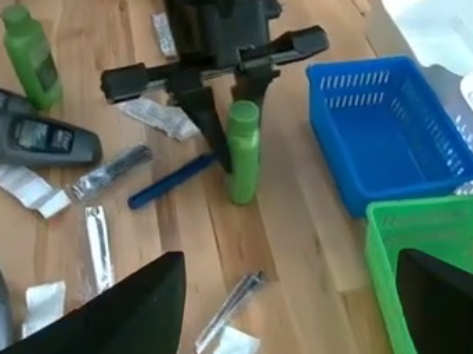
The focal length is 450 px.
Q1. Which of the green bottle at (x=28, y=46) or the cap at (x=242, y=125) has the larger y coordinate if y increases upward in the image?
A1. the green bottle

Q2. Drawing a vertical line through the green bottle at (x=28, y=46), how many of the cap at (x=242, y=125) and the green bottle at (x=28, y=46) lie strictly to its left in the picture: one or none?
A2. none

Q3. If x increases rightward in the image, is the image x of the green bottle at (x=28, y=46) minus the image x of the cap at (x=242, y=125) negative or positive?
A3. negative

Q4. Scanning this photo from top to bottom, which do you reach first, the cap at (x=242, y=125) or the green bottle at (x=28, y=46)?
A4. the green bottle

